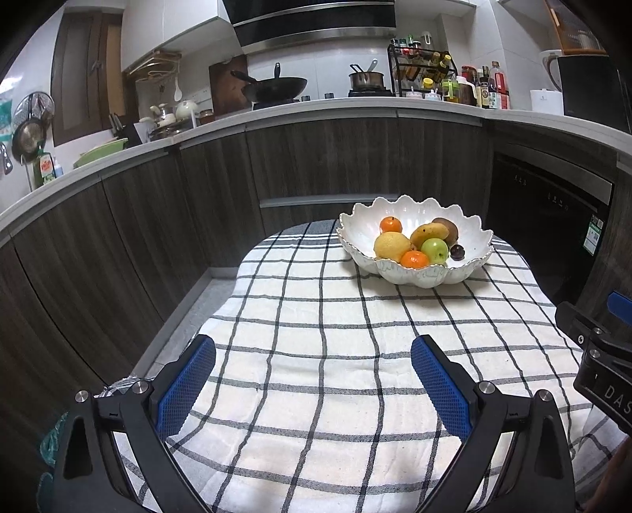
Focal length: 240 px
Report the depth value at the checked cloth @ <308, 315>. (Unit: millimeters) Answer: 327 millimeters.
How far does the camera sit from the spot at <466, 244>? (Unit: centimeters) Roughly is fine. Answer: 39 centimeters.
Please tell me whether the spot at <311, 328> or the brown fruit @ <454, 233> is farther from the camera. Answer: The brown fruit @ <454, 233>.
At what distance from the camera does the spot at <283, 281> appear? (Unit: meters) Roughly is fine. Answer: 0.40 meters.
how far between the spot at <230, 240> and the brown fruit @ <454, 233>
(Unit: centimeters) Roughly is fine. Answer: 98 centimeters.
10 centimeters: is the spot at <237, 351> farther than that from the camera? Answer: Yes.
